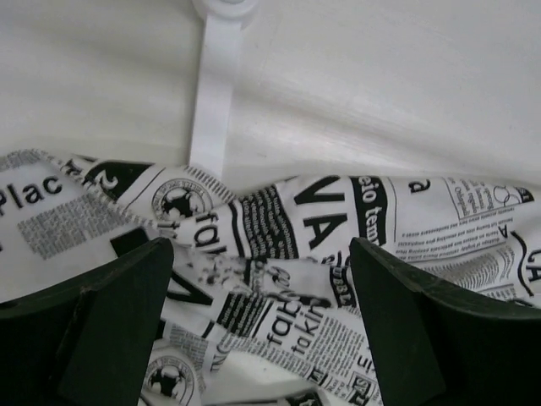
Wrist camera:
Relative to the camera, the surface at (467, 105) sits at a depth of 34.4 cm.
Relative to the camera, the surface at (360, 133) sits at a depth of 32.4 cm.
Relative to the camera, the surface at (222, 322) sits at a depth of 31.6 cm.
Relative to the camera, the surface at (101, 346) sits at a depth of 8.9 cm.
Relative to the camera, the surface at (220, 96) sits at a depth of 27.9 cm.
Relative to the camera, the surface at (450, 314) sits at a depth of 6.6 cm.
